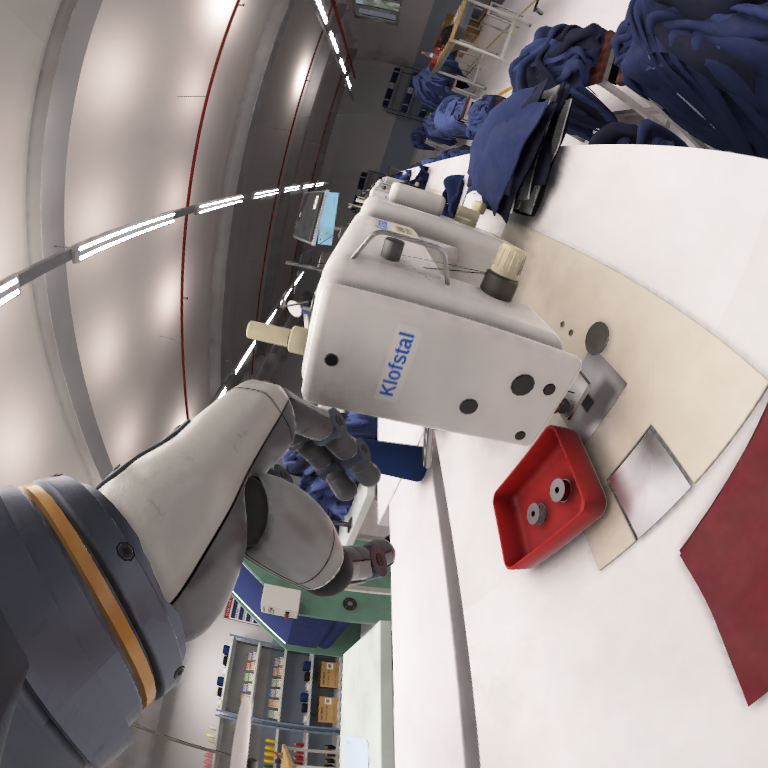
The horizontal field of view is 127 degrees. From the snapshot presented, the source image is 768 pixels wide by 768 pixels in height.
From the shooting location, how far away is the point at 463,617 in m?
0.399

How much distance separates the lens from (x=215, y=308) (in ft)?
17.681

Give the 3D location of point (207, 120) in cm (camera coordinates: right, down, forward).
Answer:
(-216.6, -323.3, 297.8)

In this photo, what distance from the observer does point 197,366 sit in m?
5.408

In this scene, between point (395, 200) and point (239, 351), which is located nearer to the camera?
point (395, 200)

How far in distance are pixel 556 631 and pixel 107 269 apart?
12.067ft

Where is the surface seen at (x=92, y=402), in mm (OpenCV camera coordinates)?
(-2878, 183, 2559)

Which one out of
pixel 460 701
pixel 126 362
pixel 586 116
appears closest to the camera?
pixel 460 701

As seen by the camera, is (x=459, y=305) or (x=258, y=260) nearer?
(x=459, y=305)

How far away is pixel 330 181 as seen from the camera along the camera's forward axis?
1102.4 cm

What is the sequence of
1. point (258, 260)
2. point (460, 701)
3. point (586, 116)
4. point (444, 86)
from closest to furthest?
point (460, 701) → point (586, 116) → point (444, 86) → point (258, 260)

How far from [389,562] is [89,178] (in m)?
3.248

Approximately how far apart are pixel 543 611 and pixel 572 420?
0.587ft

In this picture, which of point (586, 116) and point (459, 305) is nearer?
point (459, 305)

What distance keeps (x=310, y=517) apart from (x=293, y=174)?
354.82 inches

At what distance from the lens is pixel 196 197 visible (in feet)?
11.813

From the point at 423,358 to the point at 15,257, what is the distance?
277.4 cm

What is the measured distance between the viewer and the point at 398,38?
6211 millimetres

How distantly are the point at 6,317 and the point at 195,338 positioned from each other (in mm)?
3822

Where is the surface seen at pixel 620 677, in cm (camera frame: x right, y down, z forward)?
(16.2, 20.1, 13.5)

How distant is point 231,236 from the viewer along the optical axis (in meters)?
4.745

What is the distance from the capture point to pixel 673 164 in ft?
0.574

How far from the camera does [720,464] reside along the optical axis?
5.14 inches
